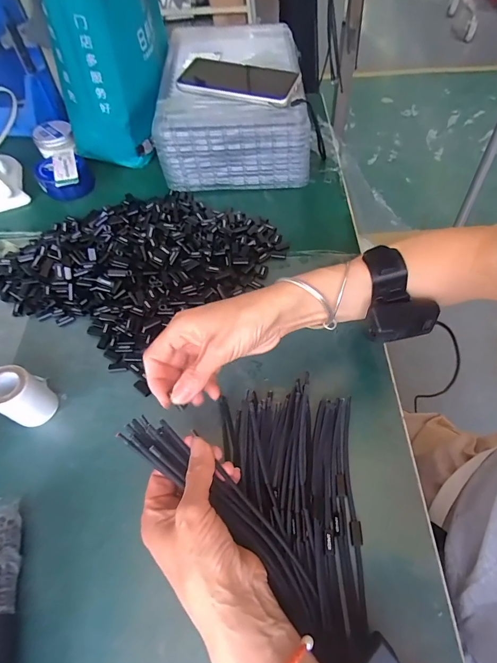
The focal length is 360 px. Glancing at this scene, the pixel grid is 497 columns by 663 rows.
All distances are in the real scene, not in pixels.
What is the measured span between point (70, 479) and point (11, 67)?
771 millimetres

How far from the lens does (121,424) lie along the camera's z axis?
14.73 inches

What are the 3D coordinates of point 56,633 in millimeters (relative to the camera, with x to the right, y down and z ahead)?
(-146, 234, 272)

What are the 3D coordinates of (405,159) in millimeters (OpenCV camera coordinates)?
(899, -937, 2054)

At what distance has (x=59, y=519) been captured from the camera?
32.5 cm

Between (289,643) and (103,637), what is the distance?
15.3 cm

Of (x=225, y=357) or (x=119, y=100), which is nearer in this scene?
(x=225, y=357)

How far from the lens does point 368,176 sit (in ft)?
6.695

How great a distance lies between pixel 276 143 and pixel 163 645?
0.576m

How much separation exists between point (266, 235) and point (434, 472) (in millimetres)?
378

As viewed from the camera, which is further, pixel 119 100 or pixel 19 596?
pixel 119 100

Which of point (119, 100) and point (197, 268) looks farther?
point (119, 100)

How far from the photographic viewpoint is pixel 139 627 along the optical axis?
0.873 ft

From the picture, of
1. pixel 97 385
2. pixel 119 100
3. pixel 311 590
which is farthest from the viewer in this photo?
pixel 119 100

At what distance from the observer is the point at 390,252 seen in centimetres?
33.8

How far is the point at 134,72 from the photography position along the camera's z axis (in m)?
0.581

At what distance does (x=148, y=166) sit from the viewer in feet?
2.148

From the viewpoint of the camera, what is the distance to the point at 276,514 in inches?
11.01

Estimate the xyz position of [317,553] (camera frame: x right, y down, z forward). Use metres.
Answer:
(0.057, 0.181, 0.267)

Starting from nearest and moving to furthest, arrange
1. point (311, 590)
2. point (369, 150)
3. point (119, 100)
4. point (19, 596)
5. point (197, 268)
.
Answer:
point (311, 590), point (19, 596), point (197, 268), point (119, 100), point (369, 150)

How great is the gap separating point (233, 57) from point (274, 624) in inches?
31.07

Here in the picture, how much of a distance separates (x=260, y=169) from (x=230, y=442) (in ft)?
1.334

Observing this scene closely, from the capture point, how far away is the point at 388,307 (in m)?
0.320
